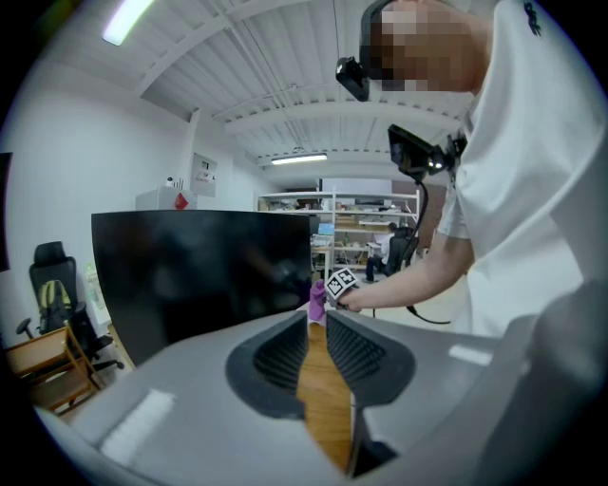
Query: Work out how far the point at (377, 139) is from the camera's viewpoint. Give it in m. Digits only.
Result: 2.20
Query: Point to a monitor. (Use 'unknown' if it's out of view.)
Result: (199, 276)
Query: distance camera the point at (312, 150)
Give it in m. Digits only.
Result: 2.86
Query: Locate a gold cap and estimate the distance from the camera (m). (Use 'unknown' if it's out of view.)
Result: unknown
